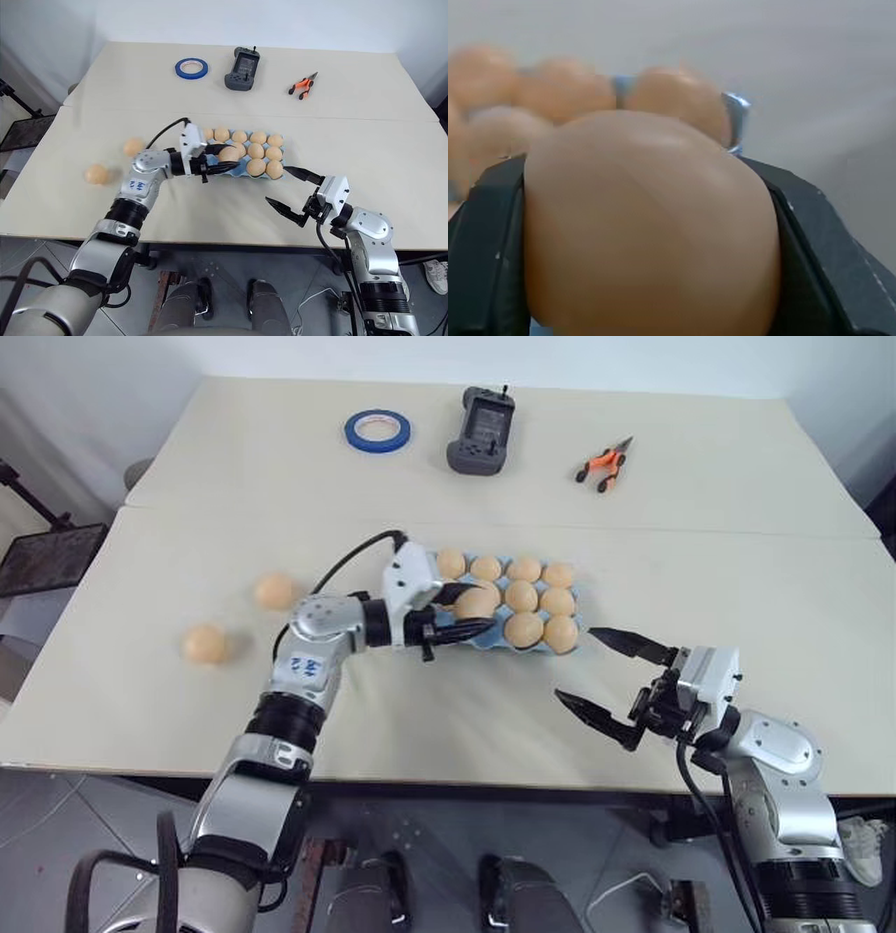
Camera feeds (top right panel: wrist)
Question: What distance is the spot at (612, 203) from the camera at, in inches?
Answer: It's 2.9 in away.

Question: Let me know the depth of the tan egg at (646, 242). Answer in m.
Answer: 0.071 m, roughly.

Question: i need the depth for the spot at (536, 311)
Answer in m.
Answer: It's roughly 0.078 m from the lens.

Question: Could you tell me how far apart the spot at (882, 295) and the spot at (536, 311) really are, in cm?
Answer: It comes to 4.7 cm.

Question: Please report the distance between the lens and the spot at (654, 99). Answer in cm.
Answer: That's 20.4 cm.

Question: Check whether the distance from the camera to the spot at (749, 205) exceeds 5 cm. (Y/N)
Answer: Y

